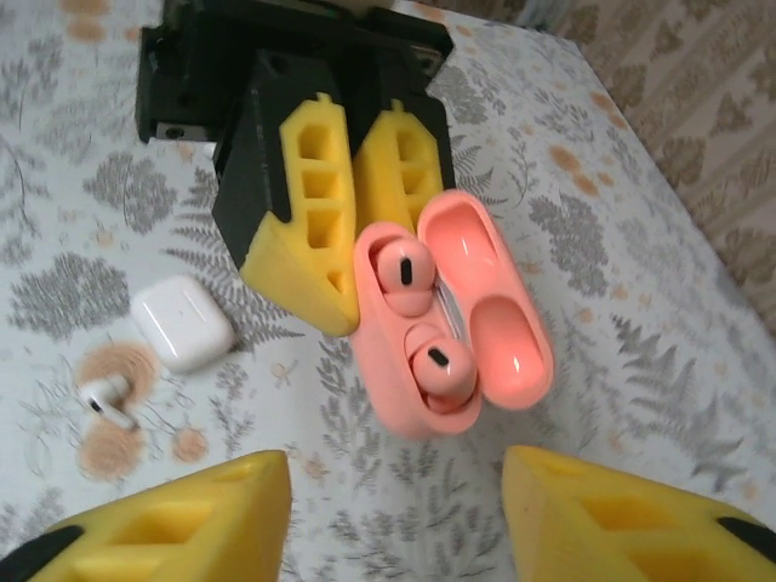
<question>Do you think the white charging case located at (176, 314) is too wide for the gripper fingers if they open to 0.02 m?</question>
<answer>yes</answer>
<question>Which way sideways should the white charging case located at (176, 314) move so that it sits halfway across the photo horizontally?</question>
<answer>right</answer>
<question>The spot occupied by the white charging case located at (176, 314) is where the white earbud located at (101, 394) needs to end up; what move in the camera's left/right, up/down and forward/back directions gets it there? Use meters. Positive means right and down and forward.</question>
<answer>[0.026, -0.040, 0.030]</answer>
